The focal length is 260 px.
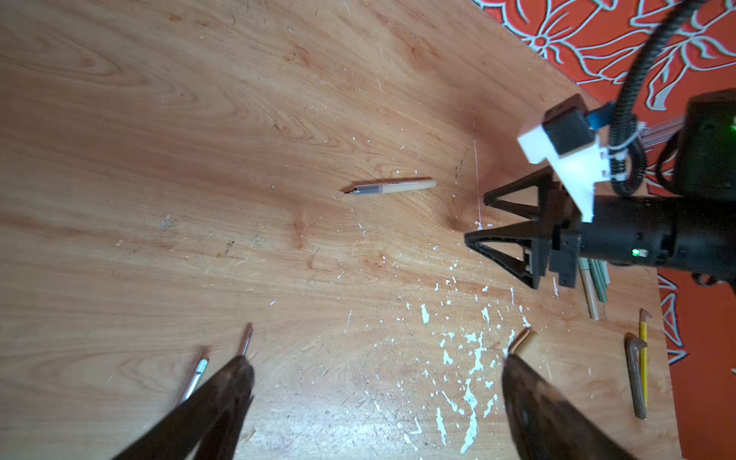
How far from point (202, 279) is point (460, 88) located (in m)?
0.399

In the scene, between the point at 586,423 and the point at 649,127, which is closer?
the point at 586,423

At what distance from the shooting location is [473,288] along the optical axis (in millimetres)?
338

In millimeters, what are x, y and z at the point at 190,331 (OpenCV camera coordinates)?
(-145, 82, 204)

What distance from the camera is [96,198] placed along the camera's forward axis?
19.2 cm

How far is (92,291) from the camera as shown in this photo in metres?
0.184

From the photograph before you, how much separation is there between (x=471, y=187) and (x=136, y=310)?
376mm

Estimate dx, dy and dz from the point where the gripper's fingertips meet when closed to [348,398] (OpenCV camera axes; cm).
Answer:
(-2.4, 10.8, 15.4)

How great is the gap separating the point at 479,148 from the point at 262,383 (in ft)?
1.248

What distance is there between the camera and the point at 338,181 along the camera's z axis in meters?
0.280

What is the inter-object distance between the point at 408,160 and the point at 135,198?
0.268 meters

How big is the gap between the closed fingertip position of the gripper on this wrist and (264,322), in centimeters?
16.8

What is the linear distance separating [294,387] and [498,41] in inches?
22.27

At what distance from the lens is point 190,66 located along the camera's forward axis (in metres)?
0.235

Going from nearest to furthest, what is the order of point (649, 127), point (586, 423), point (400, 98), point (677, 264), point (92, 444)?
point (586, 423) → point (92, 444) → point (677, 264) → point (400, 98) → point (649, 127)

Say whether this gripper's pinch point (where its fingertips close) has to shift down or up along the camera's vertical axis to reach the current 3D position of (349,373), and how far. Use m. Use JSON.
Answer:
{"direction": "down", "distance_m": 0.088}

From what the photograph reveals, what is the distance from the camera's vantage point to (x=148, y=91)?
0.218 metres

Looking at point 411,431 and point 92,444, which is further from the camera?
point 411,431

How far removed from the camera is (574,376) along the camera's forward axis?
39.7 centimetres

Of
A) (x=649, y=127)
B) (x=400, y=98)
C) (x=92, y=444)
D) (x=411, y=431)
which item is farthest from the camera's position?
(x=649, y=127)

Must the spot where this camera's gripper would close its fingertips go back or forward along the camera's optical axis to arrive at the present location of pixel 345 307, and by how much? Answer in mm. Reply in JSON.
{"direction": "forward", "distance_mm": 167}

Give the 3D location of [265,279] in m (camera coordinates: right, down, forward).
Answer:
(-0.098, 0.049, 0.234)

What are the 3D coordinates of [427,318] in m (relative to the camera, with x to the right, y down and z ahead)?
(0.063, 0.106, 0.301)

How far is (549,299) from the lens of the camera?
15.74 inches

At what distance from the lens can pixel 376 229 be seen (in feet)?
0.954

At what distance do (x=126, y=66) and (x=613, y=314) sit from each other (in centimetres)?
74.6
